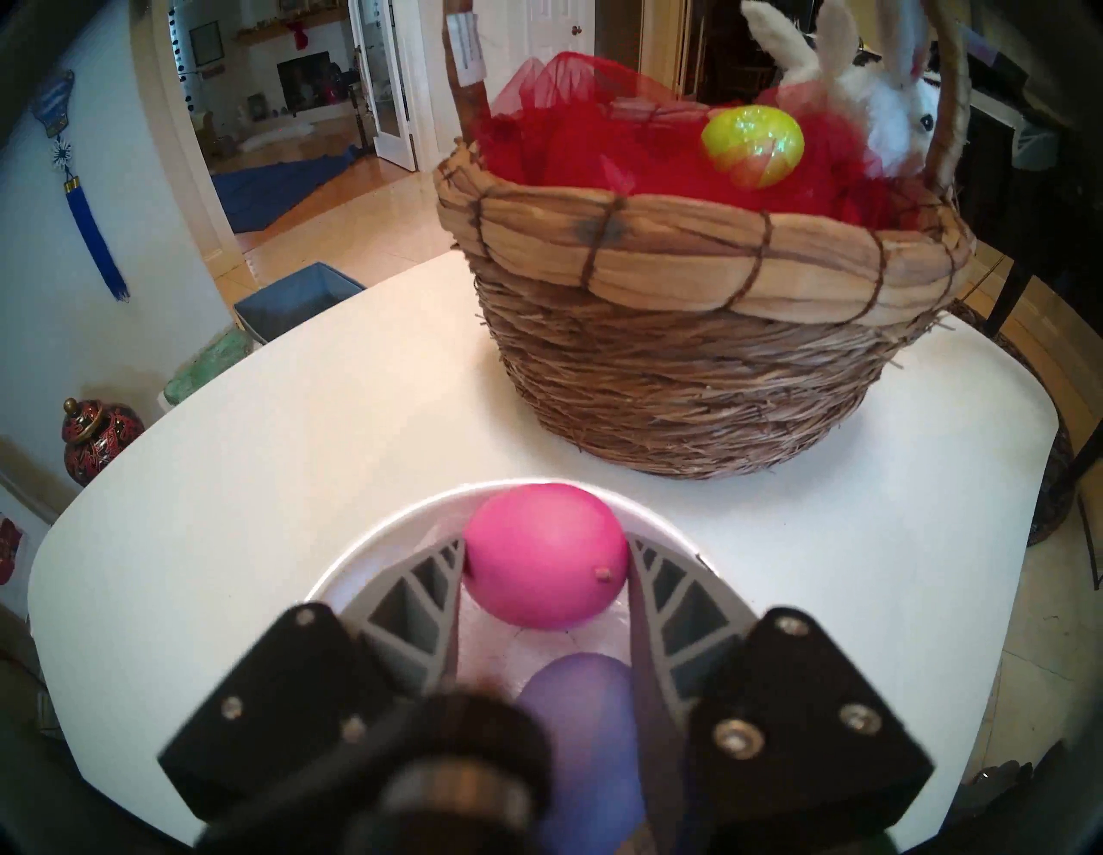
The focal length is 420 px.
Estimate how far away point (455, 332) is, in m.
0.28
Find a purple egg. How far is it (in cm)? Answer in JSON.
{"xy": [577, 716], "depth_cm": 9.2}
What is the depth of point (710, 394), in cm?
14.4
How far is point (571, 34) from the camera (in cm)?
248.6
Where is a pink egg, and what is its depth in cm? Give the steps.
Position in the image: (545, 564)
Endpoints: (543, 483), (547, 631)
Apparent size = sqrt((547 - 543)**2 + (631 - 483)**2) = 148 px
True size ~ 4.1 cm
Depth = focal length * true size / apparent size = 420 * 4.1 / 148 = 11.6 cm
